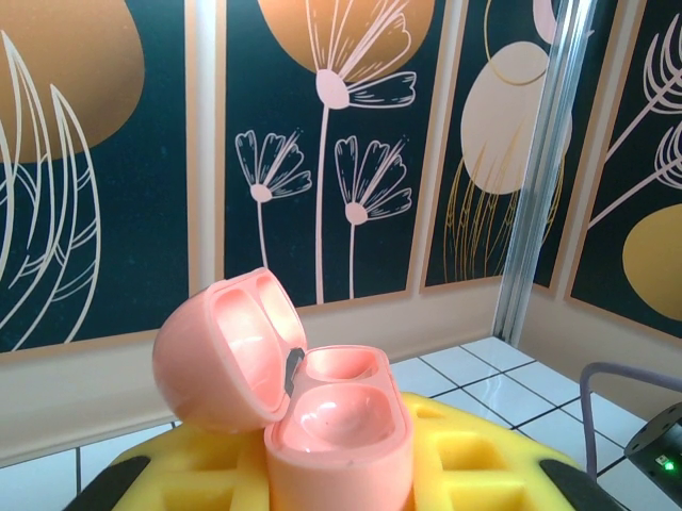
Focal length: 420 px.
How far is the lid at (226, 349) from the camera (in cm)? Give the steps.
Actual size ≈ 2.3 cm
Endpoints: (202, 292), (260, 427)
Apparent size = √((260 − 202)² + (427 − 292)²) = 147 px
Distance = focal length × actual size ÷ apparent size = 420 × 2.3 ÷ 147 = 6.6 cm
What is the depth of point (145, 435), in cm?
48.7
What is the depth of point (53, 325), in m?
0.45
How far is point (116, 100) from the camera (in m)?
0.42
